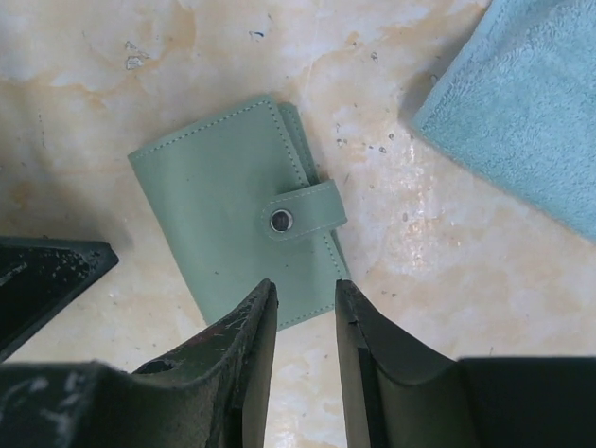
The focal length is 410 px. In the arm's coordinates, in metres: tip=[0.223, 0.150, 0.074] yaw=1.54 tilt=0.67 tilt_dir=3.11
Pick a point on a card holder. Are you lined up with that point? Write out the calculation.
Card holder: at (249, 213)
Going straight down, the gripper lands at: (309, 254)
Error right in the image ≈ -0.028 m
Error up in the image ≈ 0.019 m
Image right, in the arm's axes = (cos(yaw), sin(yaw)) = (cos(1.54), sin(1.54)) = (0.031, 1.000)
Image up, in the arm's axes = (-sin(yaw), cos(yaw)) = (-1.000, 0.031)
Move = error right × image right + error up × image up = -0.028 × (0.031, 1.000) + 0.019 × (-1.000, 0.031) = (-0.020, -0.027) m
Goal = tip + move = (0.223, 0.150) + (-0.020, -0.027) = (0.203, 0.123) m
Distance to move = √((-0.020)² + (-0.027)²) = 0.034 m
Lined up (within 0.02 m)? 0.034 ≥ 0.02, so no
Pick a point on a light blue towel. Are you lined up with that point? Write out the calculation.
Light blue towel: at (569, 108)
Going straight down, the gripper lands at: (309, 254)
Error right in the image ≈ 0.116 m
Error up in the image ≈ 0.067 m
Image right, in the arm's axes = (cos(yaw), sin(yaw)) = (cos(1.54), sin(1.54)) = (0.031, 1.000)
Image up, in the arm's axes = (-sin(yaw), cos(yaw)) = (-1.000, 0.031)
Move = error right × image right + error up × image up = 0.116 × (0.031, 1.000) + 0.067 × (-1.000, 0.031) = (-0.063, 0.118) m
Goal = tip + move = (0.223, 0.150) + (-0.063, 0.118) = (0.160, 0.268) m
Distance to move = √((-0.063)² + 0.118²) = 0.134 m
Lined up (within 0.02 m)? 0.134 ≥ 0.02, so no
